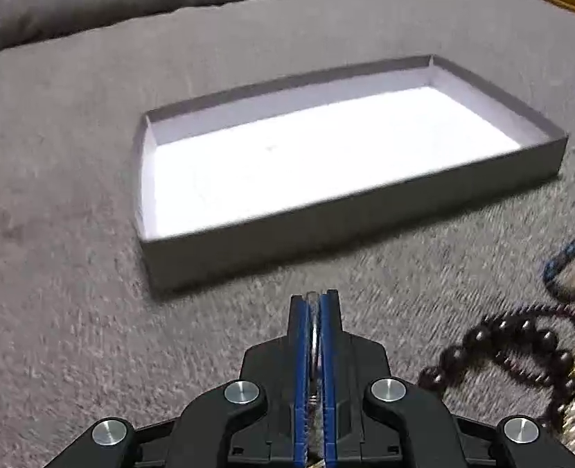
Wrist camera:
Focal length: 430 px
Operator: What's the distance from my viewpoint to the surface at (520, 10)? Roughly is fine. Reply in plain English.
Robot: Somewhere near 70 cm.
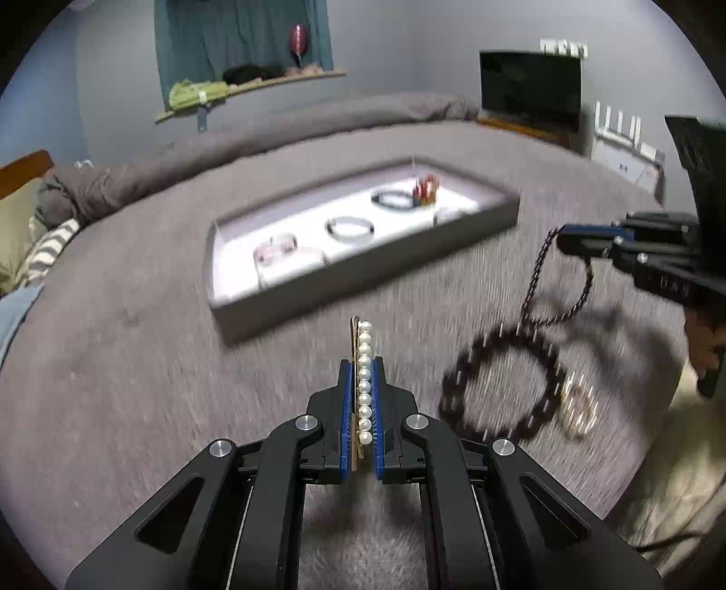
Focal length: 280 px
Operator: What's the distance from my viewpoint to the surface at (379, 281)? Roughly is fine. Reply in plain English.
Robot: Somewhere near 21 cm.
